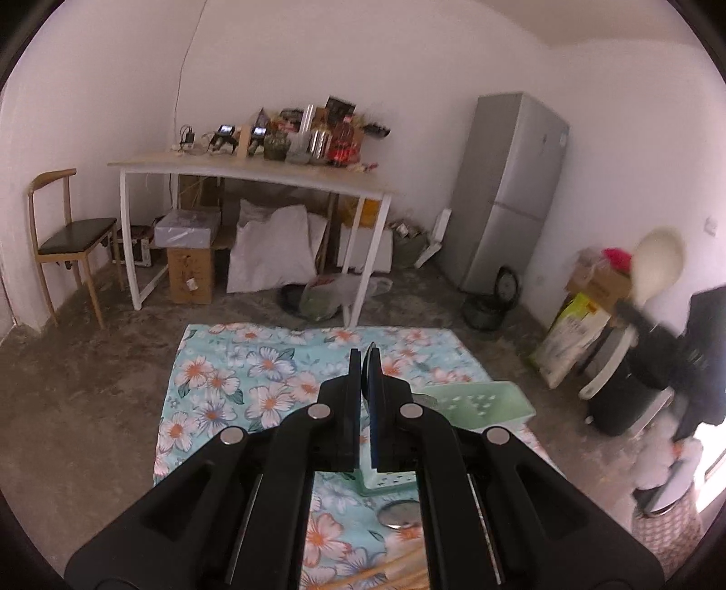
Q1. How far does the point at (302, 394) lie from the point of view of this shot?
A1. about 37cm

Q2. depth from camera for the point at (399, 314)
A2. about 165cm

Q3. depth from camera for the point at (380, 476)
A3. about 25cm

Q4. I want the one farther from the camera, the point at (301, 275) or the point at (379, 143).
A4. the point at (379, 143)

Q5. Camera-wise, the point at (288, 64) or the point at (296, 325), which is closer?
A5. the point at (296, 325)

